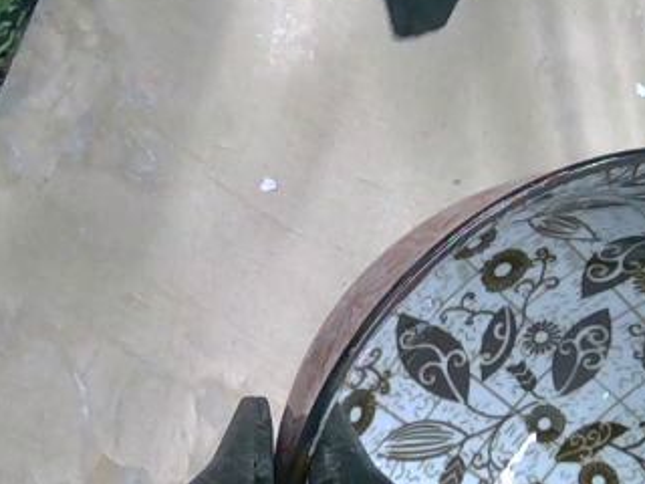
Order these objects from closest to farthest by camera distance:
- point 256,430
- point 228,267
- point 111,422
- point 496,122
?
point 256,430 < point 111,422 < point 228,267 < point 496,122

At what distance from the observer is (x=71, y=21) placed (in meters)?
0.285

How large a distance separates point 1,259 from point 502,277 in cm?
17.6

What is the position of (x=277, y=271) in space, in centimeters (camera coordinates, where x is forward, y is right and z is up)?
(28.5, -1.6, -1.1)

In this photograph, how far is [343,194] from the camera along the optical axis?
29.7 centimetres

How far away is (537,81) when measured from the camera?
0.327 meters

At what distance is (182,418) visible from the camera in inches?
10.47

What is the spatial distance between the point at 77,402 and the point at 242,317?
63mm

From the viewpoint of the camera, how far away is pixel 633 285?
0.164m

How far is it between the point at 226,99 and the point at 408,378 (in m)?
0.160

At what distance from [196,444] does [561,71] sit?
8.11 inches

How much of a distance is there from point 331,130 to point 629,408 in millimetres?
163

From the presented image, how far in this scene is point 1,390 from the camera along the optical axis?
254mm

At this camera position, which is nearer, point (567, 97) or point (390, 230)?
point (390, 230)

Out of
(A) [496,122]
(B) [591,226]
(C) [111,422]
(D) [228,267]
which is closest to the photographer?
(B) [591,226]

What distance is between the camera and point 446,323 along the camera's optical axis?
165 millimetres

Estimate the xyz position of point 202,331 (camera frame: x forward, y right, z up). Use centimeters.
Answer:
(27.4, -4.2, -3.1)

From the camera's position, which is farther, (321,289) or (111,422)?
(321,289)

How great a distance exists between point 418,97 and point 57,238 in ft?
0.473

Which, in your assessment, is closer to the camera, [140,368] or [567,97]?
[140,368]

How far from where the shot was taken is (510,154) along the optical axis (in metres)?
0.317

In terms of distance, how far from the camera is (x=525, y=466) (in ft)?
0.583

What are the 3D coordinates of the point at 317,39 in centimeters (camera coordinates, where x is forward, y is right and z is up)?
(30.7, -0.2, 7.5)
